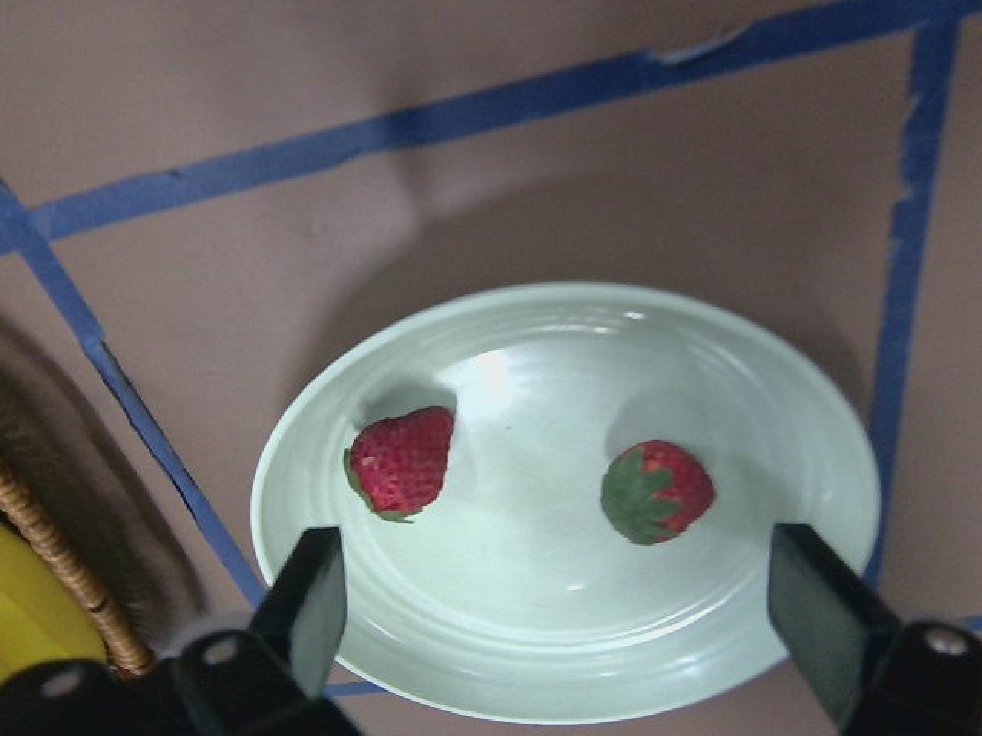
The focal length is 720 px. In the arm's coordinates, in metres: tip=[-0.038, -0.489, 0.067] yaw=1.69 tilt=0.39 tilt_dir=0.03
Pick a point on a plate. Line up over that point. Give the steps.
Plate: at (507, 606)
Spot straight below the gripper: (553, 373)
Gap right in the image ≈ -0.016 m
Gap up in the image ≈ -0.109 m
Image right, in the arm's axes = (cos(yaw), sin(yaw)) = (cos(1.69), sin(1.69)) = (-0.119, 0.993)
Image up, in the arm's axes = (-sin(yaw), cos(yaw)) = (-0.993, -0.119)
Move = gap right * image right + gap up * image up = -0.016 * (-0.119, 0.993) + (-0.109) * (-0.993, -0.119) = (0.110, -0.003) m
New position = tip + move = (-0.038, -0.489) + (0.110, -0.003) = (0.072, -0.492) m
Distance to move = sqrt(0.110^2 + (-0.003)^2) = 0.110 m
Lined up to begin with (within 0.02 m)? 0.110 >= 0.02, so no
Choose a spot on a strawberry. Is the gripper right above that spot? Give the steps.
Strawberry: at (660, 489)
Spot straight below the gripper: (553, 373)
Gap right in the image ≈ 0.031 m
Gap up in the image ≈ -0.027 m
Image right, in the arm's axes = (cos(yaw), sin(yaw)) = (cos(1.69), sin(1.69)) = (-0.119, 0.993)
Image up, in the arm's axes = (-sin(yaw), cos(yaw)) = (-0.993, -0.119)
Move = gap right * image right + gap up * image up = 0.031 * (-0.119, 0.993) + (-0.027) * (-0.993, -0.119) = (0.023, 0.034) m
New position = tip + move = (-0.038, -0.489) + (0.023, 0.034) = (-0.015, -0.455) m
Distance to move = sqrt(0.023^2 + 0.034^2) = 0.041 m
Lined up (within 0.02 m)? 0.041 >= 0.02, so no
